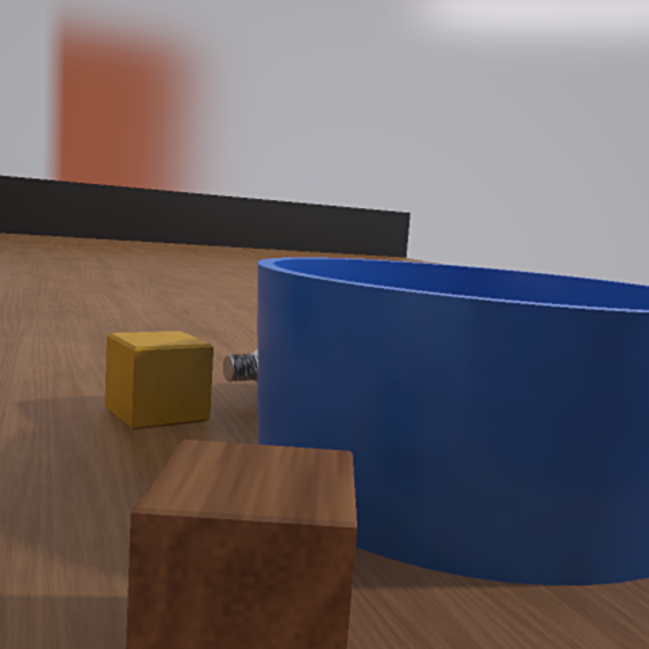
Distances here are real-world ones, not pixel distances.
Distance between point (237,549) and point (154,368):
15.0 cm
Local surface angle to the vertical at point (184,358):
0°
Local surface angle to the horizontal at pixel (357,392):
86°
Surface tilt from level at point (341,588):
90°
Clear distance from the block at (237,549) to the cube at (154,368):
11.1 cm
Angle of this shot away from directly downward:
82°
